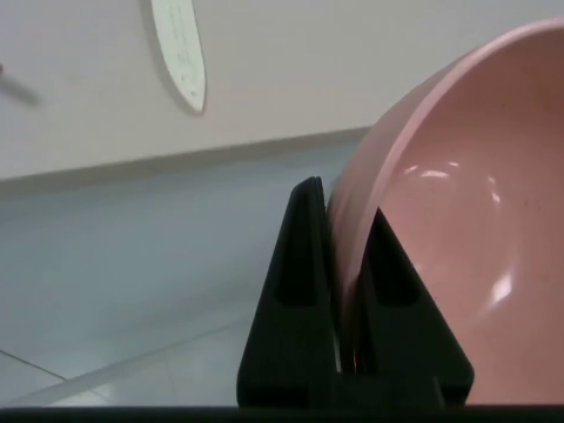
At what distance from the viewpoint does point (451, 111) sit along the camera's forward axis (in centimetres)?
12.8

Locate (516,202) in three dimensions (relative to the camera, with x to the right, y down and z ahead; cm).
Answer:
(9.8, -0.4, 15.3)

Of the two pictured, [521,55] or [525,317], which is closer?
[521,55]

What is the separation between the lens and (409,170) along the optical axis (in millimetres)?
146

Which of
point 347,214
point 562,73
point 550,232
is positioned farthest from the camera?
point 550,232

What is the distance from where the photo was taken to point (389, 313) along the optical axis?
0.074 metres

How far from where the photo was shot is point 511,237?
0.156 metres

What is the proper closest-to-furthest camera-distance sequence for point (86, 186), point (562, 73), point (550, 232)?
point (562, 73) → point (550, 232) → point (86, 186)

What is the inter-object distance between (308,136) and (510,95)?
14.9 cm

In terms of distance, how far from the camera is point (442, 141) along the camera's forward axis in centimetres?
14.1

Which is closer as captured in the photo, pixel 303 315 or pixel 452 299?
pixel 303 315

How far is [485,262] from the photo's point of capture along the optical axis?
6.21 inches

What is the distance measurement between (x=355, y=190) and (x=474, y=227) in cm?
9.4

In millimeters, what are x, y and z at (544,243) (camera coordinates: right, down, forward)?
(110, 13, 151)

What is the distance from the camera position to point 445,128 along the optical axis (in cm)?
13.5

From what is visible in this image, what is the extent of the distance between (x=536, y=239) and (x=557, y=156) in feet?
0.115

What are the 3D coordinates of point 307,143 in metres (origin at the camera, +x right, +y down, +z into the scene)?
(0.018, -0.047, 0.266)

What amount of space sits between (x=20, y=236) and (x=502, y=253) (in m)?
0.254

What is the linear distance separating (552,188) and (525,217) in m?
0.015

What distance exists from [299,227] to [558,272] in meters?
0.123

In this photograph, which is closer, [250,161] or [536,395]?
[536,395]

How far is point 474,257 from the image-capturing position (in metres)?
0.157

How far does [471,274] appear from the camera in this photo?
0.517 ft
